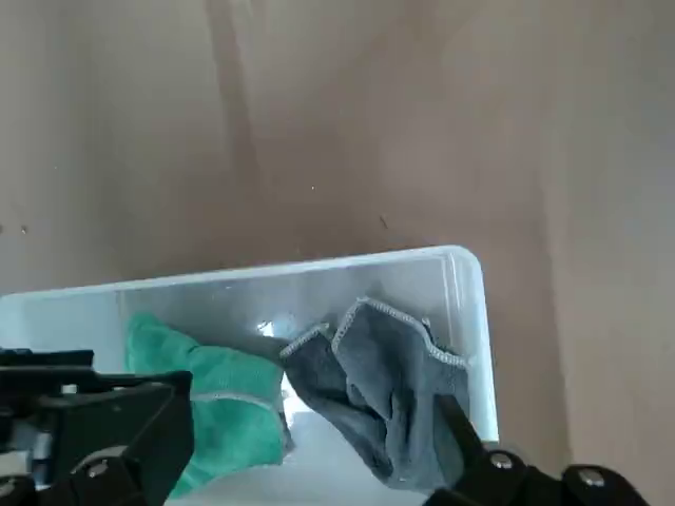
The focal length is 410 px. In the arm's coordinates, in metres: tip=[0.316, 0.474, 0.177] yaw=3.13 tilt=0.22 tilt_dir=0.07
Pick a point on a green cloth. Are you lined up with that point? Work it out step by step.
Green cloth: pixel (235, 384)
Going straight down, the gripper lands at: (374, 299)
Offset right in the image ≈ -0.092 m
Offset up in the image ≈ -0.055 m
Image right, in the arm's axes = (cos(yaw), sin(yaw)) = (cos(3.13), sin(3.13)) = (-1.000, 0.012)
Image up, in the arm's axes = (-sin(yaw), cos(yaw)) = (-0.012, -1.000)
Move = offset right × image right + offset up × image up = -0.092 × (-1.000, 0.012) + (-0.055) × (-0.012, -1.000) = (0.093, 0.054) m
Target = tip + move = (0.316, 0.474) + (0.093, 0.054) = (0.409, 0.528) m
Distance to move = √(0.093² + 0.054²) = 0.108 m
Lined up (within 0.02 m)? 0.108 ≥ 0.02, so no
